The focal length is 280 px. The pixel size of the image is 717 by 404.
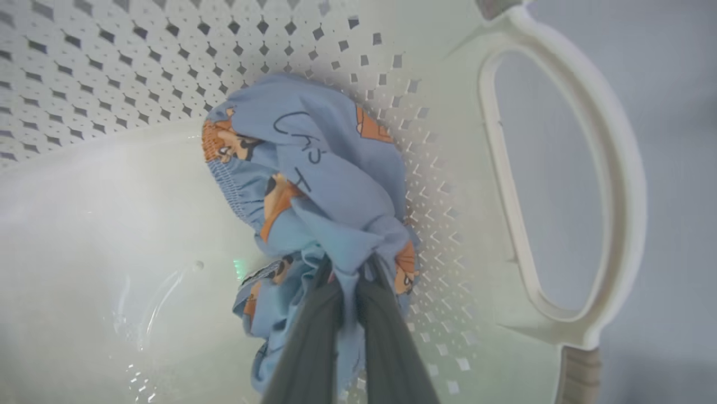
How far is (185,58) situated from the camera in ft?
0.383

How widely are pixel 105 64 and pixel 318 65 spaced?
0.087m

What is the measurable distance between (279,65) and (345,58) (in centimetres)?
3.3

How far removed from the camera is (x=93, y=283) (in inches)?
6.03

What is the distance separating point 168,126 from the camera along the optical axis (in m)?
0.158

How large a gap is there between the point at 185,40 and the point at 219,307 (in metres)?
0.153

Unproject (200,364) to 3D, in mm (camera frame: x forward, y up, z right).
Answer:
(173, -110, -101)

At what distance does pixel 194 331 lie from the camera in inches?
6.79

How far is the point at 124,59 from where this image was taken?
0.108 meters

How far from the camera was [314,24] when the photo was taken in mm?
105

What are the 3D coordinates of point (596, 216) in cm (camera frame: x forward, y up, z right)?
(25.4, -2.1, 22.9)

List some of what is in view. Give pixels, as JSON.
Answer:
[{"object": "clothes", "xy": [319, 169]}]

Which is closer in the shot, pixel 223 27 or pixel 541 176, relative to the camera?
pixel 223 27

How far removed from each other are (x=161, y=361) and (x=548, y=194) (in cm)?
31.4

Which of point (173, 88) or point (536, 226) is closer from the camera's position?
point (173, 88)

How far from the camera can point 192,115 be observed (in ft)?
0.507

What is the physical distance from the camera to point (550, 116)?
234 mm
